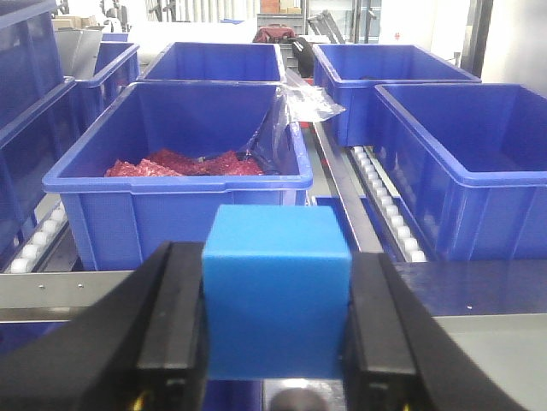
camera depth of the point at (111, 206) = 0.58 m
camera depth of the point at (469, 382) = 0.07 m
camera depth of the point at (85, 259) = 0.63 m
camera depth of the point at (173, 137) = 0.99 m
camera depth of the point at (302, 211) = 0.11 m
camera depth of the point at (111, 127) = 0.79 m
